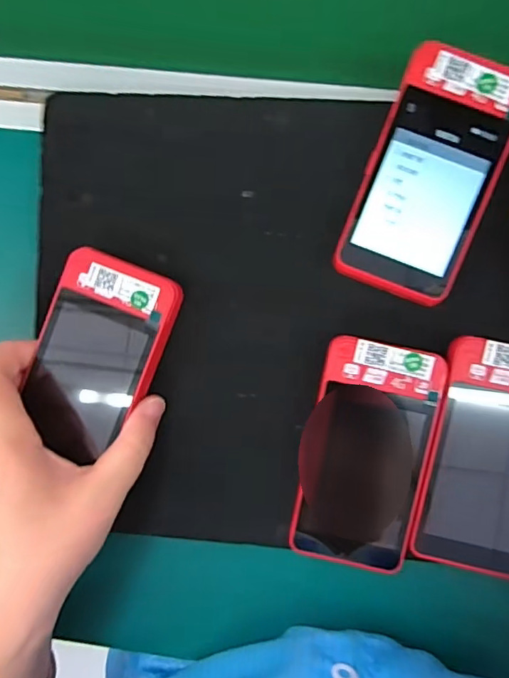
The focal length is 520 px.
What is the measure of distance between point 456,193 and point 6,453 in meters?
0.251

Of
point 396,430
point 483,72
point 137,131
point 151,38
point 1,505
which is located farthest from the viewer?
point 151,38

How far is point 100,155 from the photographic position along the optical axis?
0.307 metres

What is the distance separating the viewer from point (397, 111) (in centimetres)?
26.6

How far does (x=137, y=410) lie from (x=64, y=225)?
0.376ft

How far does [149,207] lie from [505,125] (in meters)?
0.191

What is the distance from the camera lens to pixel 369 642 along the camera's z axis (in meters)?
0.239

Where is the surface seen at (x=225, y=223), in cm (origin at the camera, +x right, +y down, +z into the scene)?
(-1.6, -6.4, 29.5)

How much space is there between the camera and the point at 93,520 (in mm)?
254

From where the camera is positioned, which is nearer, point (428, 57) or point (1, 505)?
point (1, 505)

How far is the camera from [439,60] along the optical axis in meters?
0.264

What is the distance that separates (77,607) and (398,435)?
22.6 centimetres

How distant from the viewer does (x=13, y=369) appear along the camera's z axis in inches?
10.68

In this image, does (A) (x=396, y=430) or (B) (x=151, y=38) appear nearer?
(A) (x=396, y=430)

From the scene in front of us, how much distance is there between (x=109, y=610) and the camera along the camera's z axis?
0.981ft

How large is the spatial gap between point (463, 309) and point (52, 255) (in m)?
0.233

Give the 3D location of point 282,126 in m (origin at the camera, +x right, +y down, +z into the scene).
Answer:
(0.016, -0.113, 0.288)

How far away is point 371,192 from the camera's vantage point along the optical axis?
269 millimetres

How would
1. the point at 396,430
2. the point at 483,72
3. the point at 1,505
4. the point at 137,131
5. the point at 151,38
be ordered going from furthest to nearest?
1. the point at 151,38
2. the point at 396,430
3. the point at 137,131
4. the point at 483,72
5. the point at 1,505

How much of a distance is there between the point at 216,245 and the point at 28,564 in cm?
18.7

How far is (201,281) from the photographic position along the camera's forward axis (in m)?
0.296

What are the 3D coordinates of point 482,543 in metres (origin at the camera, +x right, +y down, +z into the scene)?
(0.123, 0.110, 0.266)

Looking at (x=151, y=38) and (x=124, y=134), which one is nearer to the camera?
(x=124, y=134)
